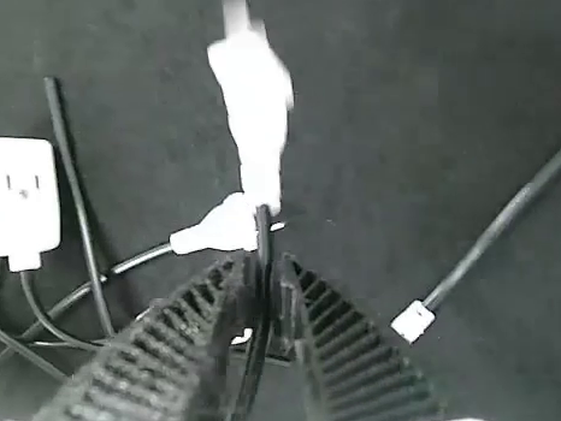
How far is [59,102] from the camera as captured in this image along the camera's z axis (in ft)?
0.824

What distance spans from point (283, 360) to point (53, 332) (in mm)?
109

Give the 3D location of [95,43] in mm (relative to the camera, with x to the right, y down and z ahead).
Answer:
(-82, -74, 243)

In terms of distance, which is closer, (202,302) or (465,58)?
(202,302)

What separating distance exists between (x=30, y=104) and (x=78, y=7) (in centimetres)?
5.0

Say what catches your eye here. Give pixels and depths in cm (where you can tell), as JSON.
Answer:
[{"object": "outlet socket", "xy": [12, 196], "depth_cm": 23.5}, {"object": "white two-prong plug", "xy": [252, 94]}]

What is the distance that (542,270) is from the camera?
0.215 meters

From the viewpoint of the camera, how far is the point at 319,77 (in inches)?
8.81

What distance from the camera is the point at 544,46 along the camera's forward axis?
0.203 m

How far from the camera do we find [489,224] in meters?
0.217

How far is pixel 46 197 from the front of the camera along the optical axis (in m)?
0.243

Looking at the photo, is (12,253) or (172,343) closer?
(172,343)

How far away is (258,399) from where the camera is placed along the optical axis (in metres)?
0.251

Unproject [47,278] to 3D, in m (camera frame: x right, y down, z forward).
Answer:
(-0.111, 0.032, 0.266)

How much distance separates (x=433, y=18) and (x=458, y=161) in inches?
2.24

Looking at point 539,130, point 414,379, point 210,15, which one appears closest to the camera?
point 414,379

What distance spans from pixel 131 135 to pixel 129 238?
0.047 metres

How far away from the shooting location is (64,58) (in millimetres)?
248
